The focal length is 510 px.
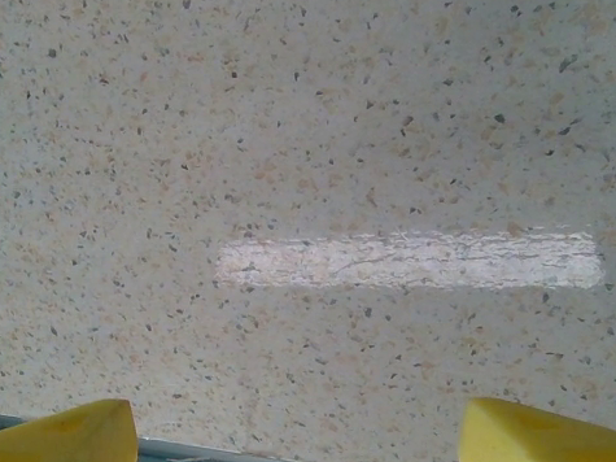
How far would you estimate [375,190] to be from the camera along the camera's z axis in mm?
167

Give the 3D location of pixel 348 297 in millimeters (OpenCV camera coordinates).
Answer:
(15, 24, 186)

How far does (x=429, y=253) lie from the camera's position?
169 mm

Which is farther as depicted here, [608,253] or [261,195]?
[261,195]

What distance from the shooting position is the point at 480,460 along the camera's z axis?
8.5 centimetres

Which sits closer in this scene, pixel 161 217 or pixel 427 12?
pixel 427 12

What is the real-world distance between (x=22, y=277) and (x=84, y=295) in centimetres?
3.8

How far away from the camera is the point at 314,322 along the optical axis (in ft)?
0.64

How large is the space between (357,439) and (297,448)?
0.03 m

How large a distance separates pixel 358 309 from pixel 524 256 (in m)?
0.06

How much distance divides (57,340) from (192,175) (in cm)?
13.1

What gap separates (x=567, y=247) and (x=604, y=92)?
0.04 metres

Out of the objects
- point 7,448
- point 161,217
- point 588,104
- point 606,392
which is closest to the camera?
point 7,448

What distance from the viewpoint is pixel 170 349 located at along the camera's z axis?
22.8 cm

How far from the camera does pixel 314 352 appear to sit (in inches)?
7.90

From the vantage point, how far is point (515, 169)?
0.495 ft

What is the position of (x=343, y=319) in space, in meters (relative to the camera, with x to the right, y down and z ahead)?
(0.013, 0.033, 0.191)

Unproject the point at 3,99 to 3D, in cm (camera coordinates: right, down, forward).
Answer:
(-12.7, -5.5, 20.5)

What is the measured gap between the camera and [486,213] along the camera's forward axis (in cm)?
15.8

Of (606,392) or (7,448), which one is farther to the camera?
(606,392)

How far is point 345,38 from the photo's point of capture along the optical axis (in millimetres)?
152

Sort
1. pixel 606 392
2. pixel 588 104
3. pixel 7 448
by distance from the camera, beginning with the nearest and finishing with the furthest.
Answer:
pixel 7 448, pixel 588 104, pixel 606 392

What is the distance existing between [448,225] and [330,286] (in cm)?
4.9
